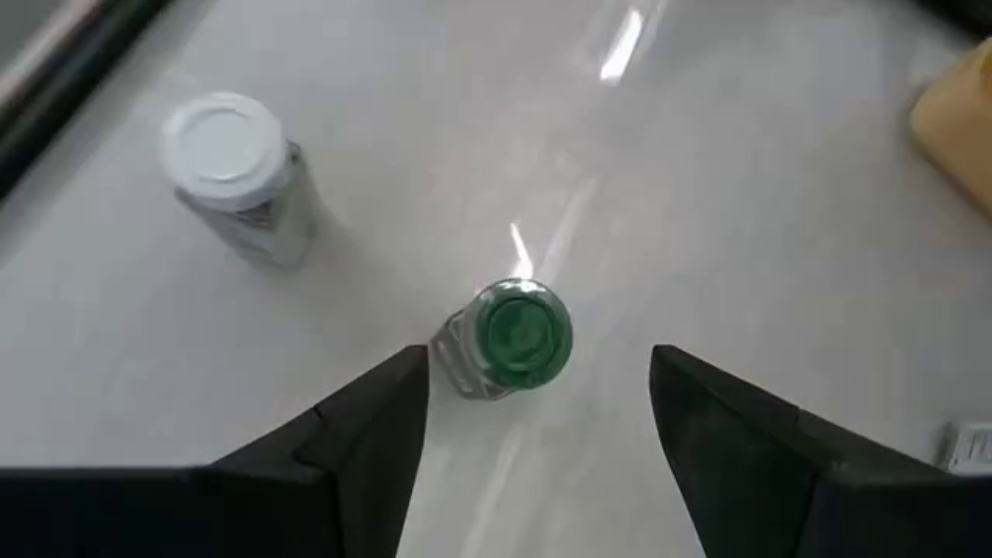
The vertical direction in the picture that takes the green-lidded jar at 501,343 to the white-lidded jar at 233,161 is up.
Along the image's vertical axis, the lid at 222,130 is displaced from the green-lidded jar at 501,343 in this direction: up.
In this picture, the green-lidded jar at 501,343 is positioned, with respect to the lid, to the right.
